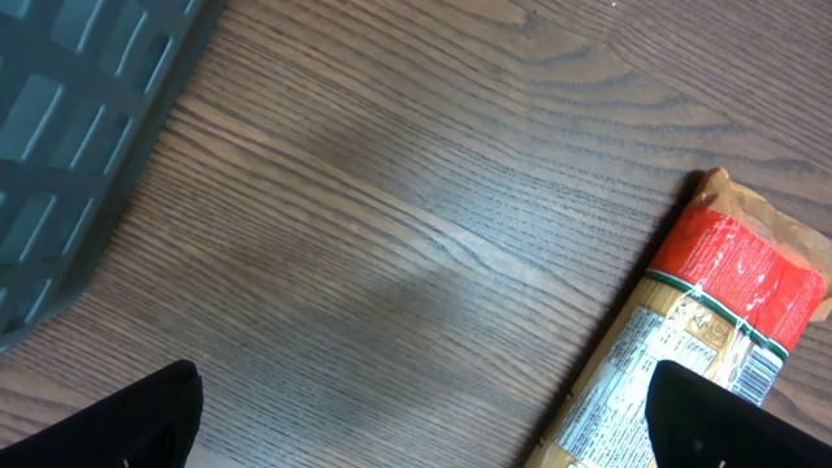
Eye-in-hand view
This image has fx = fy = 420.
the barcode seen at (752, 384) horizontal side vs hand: right
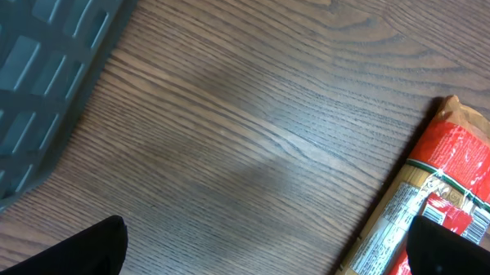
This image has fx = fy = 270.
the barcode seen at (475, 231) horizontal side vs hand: right
